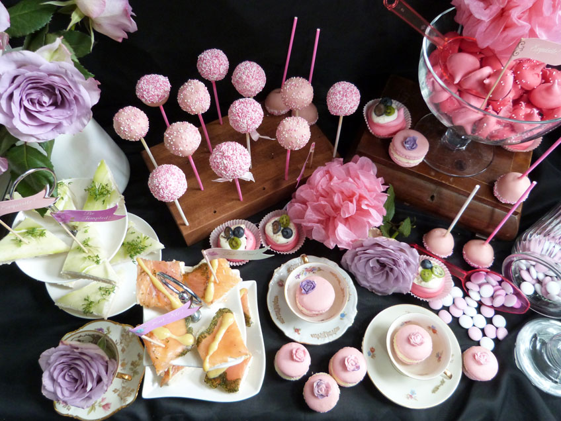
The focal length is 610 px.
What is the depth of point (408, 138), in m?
0.81
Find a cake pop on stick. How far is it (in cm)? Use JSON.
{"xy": [483, 247], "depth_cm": 82.7}
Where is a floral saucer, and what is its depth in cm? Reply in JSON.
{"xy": [399, 380], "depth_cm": 76.2}
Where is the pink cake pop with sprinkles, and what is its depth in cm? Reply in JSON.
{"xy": [342, 103], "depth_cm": 77.6}
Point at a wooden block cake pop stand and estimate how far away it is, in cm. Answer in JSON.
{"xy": [225, 192], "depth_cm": 85.3}
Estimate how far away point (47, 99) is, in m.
0.60
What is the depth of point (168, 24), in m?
0.81
